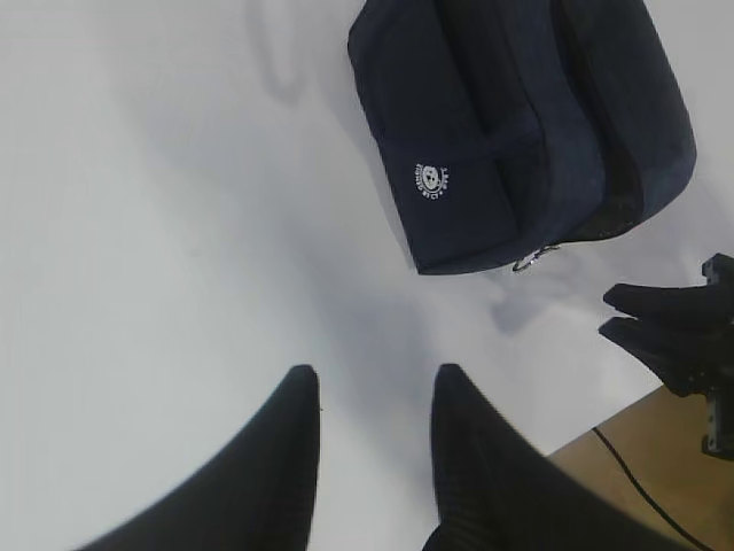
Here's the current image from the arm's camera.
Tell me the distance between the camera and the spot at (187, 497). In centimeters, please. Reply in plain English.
The depth is 7.3 centimetres.
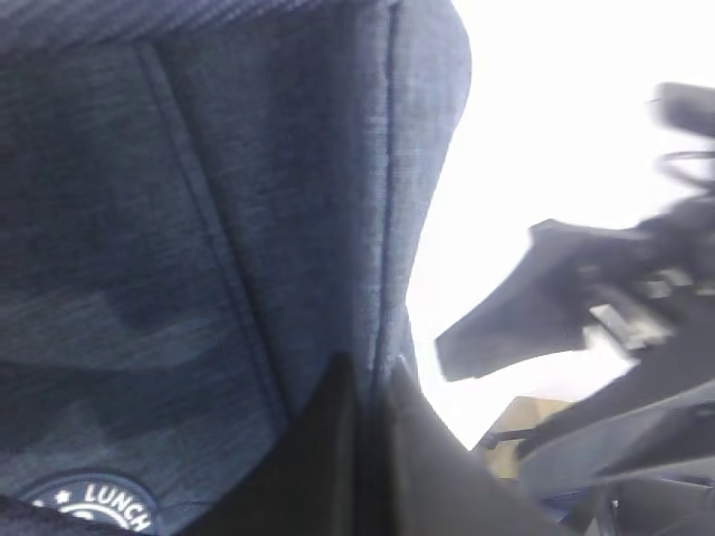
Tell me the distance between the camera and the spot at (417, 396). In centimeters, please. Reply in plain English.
The depth is 9.6 centimetres.
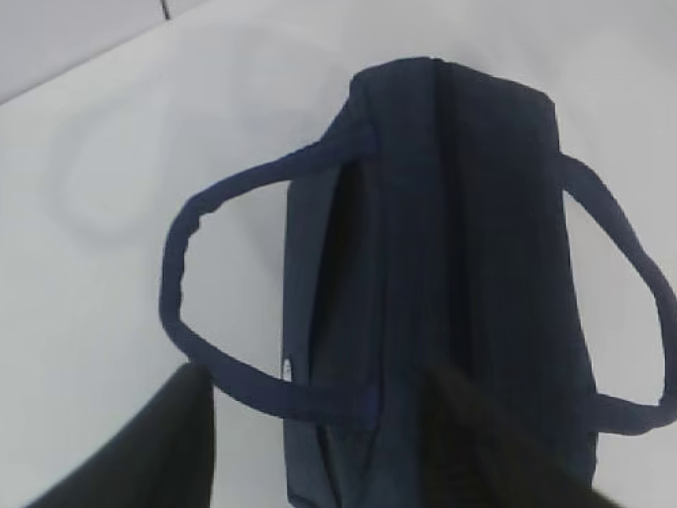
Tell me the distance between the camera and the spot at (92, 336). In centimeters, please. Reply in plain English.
The depth is 42.9 centimetres.
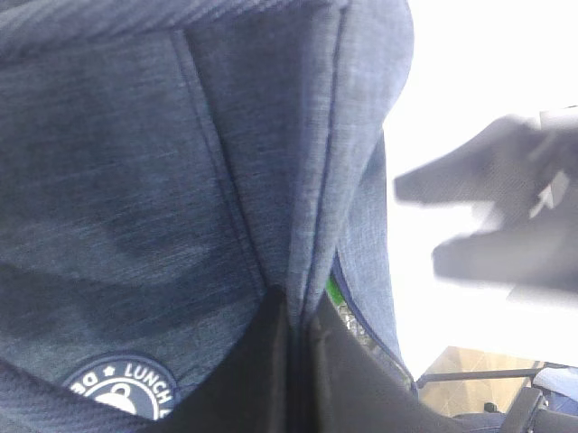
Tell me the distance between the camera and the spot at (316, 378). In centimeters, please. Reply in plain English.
The depth is 7.7 centimetres.
